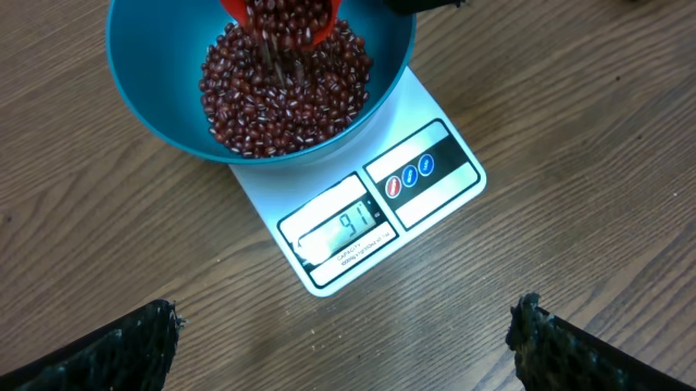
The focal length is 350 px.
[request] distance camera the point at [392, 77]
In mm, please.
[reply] 197 millimetres
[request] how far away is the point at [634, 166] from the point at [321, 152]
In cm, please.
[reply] 24.5 centimetres
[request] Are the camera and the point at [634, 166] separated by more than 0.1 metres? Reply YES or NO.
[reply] YES
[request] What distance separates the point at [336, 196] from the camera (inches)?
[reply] 9.8 inches
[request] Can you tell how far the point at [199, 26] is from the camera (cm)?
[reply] 24.4 centimetres
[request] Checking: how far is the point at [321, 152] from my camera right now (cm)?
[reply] 19.5 centimetres
